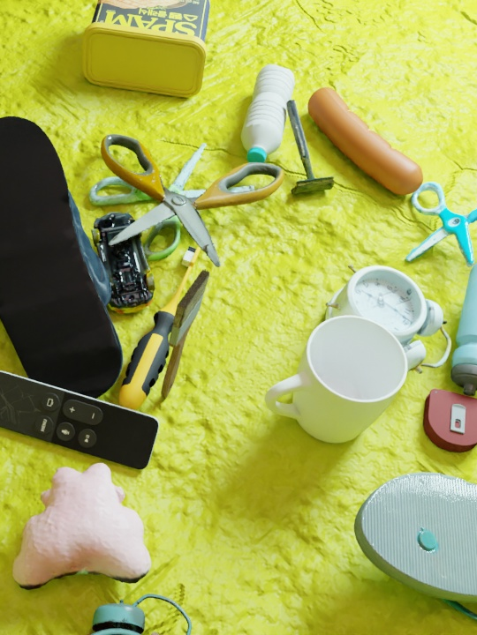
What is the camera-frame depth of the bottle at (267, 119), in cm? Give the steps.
Edges: (281, 66), (254, 162)
Real size across the line of sight ≈ 10.8 cm
Apparent size = √((281 - 254)² + (162 - 66)²) = 100 px
Focal length ≈ 810 px
Depth = focal length · real size / apparent size = 810 · 10.8 / 100 = 87.5 cm
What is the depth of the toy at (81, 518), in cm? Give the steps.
Edges: (13, 564), (151, 563)
Real size across the line of sight ≈ 10.5 cm
Apparent size = √((151 - 13)² + (564 - 563)²) = 138 px
Depth = focal length · real size / apparent size = 810 · 10.5 / 138 = 61.6 cm
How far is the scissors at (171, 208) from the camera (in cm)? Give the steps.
Edges: (112, 172), (253, 172)
Real size across the line of sight ≈ 14.4 cm
Apparent size = 253 - 112 = 141 px
Depth = focal length · real size / apparent size = 810 · 14.4 / 141 = 82.7 cm
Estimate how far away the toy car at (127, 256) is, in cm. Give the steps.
Edges: (112, 212), (134, 312)
Real size across the line of sight ≈ 9.7 cm
Apparent size = √((134 - 112)² + (312 - 212)²) = 102 px
Depth = focal length · real size / apparent size = 810 · 9.7 / 102 = 77.0 cm
